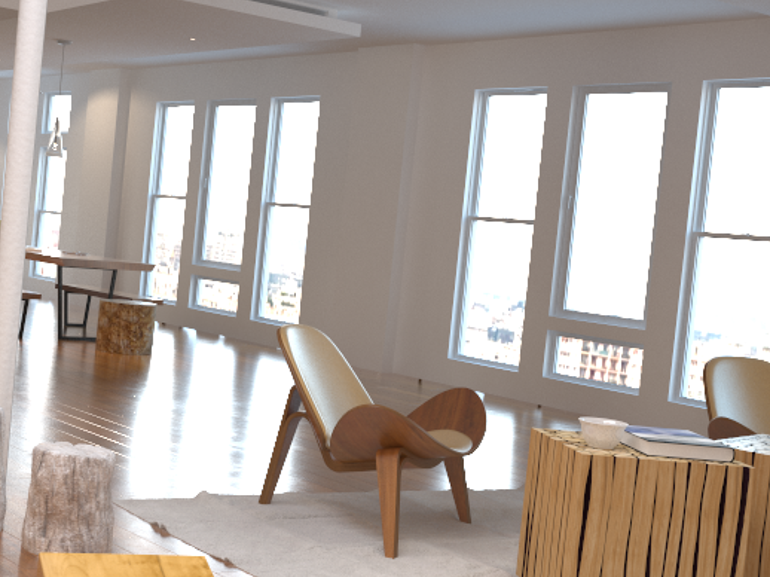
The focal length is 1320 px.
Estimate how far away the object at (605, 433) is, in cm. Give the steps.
Edges: (578, 418), (627, 423)
Actual span ≈ 15.4 cm
Apparent span = sqrt((627 - 578)^2 + (423 - 418)^2) = 49 px
Depth = focal length * actual span / apparent span = 1320 * 15.4 / 49 = 414.9 cm
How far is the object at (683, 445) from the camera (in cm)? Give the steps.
Edges: (619, 437), (732, 448)
Actual span ≈ 36.6 cm
Apparent span = sqrt((732 - 619)^2 + (448 - 437)^2) = 114 px
Depth = focal length * actual span / apparent span = 1320 * 36.6 / 114 = 423.8 cm
